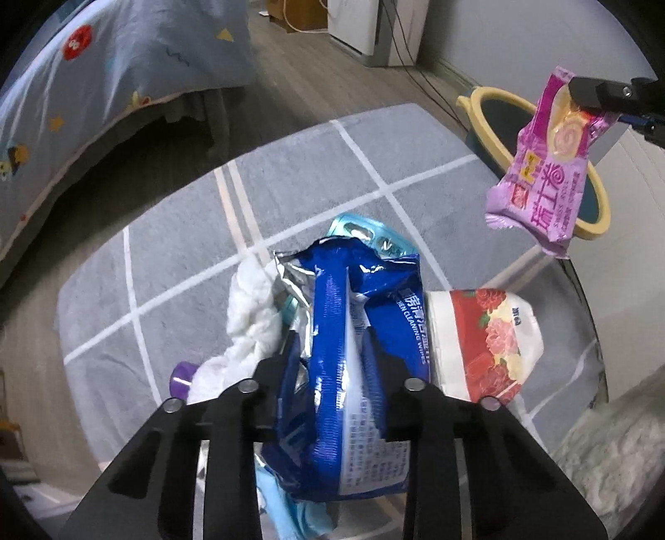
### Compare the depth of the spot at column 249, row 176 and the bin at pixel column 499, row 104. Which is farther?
the bin at pixel column 499, row 104

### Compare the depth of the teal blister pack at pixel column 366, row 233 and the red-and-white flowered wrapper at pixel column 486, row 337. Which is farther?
the teal blister pack

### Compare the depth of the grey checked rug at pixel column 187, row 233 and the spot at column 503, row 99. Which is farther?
the spot at column 503, row 99

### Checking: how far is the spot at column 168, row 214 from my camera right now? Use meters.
~0.204 meters

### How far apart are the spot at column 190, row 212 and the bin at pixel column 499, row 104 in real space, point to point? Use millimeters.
~439 millimeters

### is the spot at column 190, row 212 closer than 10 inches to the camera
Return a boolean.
true

